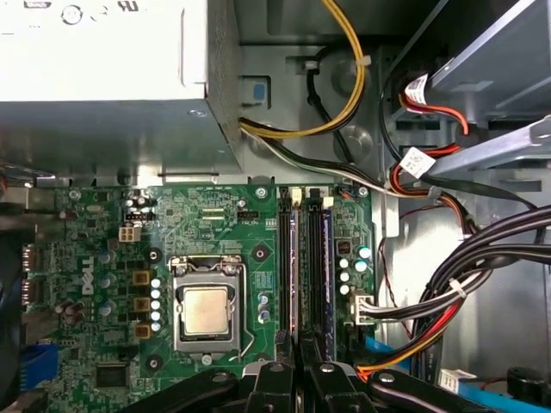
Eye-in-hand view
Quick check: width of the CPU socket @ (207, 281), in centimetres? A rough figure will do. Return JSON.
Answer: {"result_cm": 5}
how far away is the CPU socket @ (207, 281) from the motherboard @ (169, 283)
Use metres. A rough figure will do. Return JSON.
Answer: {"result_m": 0.03}
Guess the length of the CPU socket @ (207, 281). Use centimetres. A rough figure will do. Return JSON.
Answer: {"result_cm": 7}
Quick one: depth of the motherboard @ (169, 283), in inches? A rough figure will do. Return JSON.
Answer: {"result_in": 9}
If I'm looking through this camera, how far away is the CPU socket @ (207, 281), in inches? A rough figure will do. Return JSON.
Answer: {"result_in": 9}
